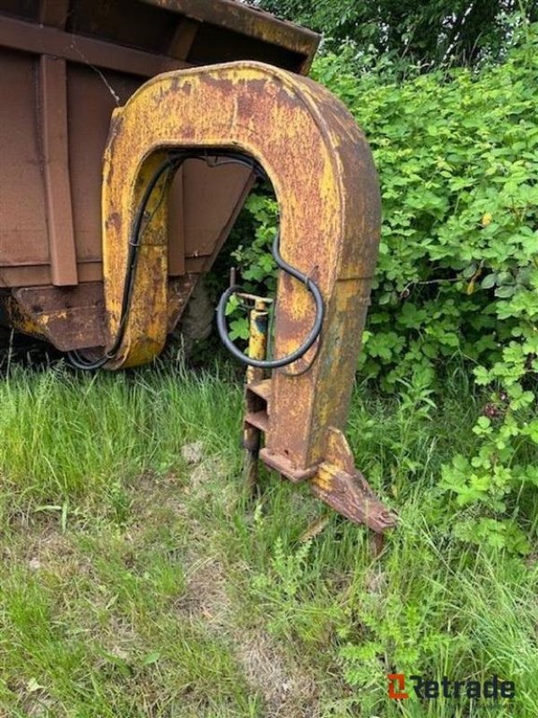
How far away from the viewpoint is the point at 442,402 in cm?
266

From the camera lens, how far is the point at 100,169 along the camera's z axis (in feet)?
8.08

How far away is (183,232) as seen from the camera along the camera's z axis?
2.68 m

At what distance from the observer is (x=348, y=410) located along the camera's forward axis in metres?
1.83

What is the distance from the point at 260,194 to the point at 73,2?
4.30 ft

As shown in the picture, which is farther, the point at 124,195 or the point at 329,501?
the point at 124,195

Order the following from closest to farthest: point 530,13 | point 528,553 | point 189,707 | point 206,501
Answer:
1. point 189,707
2. point 528,553
3. point 206,501
4. point 530,13

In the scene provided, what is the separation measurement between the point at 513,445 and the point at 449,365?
0.65m

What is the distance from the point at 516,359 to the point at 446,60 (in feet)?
17.9

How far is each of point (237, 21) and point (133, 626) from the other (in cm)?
231

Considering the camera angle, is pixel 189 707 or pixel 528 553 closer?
pixel 189 707

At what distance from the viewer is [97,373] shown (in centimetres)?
283

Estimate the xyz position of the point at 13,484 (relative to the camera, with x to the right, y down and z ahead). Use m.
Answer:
(-1.01, 0.49, 2.22)

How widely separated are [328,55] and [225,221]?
1.91m

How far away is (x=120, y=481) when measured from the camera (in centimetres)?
230

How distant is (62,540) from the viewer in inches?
80.8

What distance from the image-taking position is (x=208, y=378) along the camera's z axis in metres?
3.00

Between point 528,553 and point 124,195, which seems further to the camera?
point 124,195

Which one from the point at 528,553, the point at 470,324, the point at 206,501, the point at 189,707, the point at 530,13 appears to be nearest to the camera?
the point at 189,707

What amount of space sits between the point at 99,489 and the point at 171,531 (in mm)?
368

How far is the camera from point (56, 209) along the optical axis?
2.34 metres

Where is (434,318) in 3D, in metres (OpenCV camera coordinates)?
(0.76, -0.19, 2.60)

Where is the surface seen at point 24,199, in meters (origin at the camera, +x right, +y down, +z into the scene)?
(-1.00, -0.65, 2.30)
